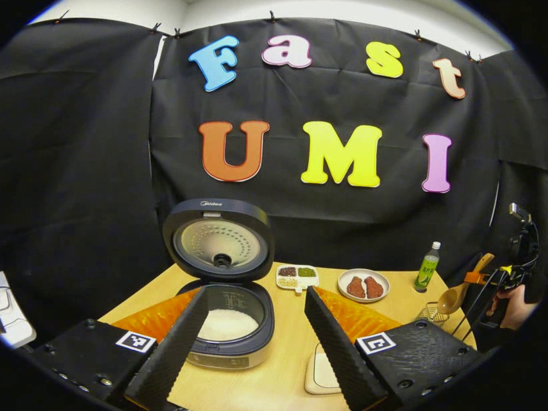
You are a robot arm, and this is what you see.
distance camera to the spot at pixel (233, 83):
77.2 cm
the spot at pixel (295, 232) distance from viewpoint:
87.7 cm
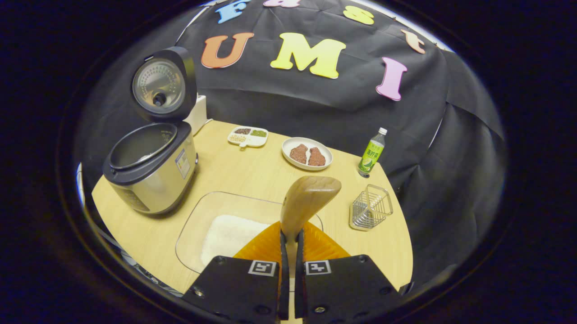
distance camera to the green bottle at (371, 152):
48.2 cm
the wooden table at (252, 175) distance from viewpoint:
41.8 cm
